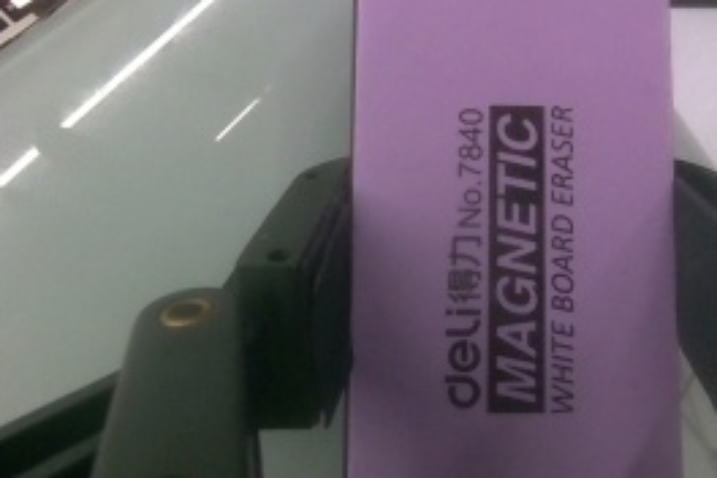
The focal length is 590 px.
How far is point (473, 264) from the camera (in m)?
0.080
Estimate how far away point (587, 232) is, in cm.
8.1
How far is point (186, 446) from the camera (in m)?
0.047
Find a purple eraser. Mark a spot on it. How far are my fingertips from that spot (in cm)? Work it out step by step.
Where the fingertips would meet: pixel (498, 205), depth ≈ 11.4 cm
Purple eraser: pixel (514, 395), depth ≈ 7.9 cm
Ahead = object depth − fingertip depth = 7.9 − 11.4 = -3.5 cm
Right of the fingertips ≈ -0.1 cm
Down from the fingertips ≈ 2.3 cm
Total distance = √(ahead² + right² + down²) = √((-3.5)² + (-0.1)² + 2.3²) = 4.2 cm
